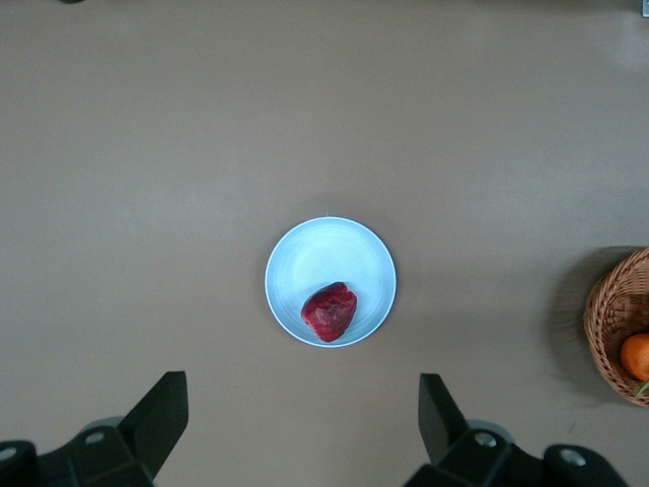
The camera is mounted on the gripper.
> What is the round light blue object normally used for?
Serving or holding food
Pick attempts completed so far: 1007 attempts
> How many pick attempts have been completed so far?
1007 attempts
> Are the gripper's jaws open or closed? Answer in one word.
Open
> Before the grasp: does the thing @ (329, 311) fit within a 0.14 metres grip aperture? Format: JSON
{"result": true}
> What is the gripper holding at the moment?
Nothing
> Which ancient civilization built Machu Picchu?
Machu Picchu was built by the Inca.
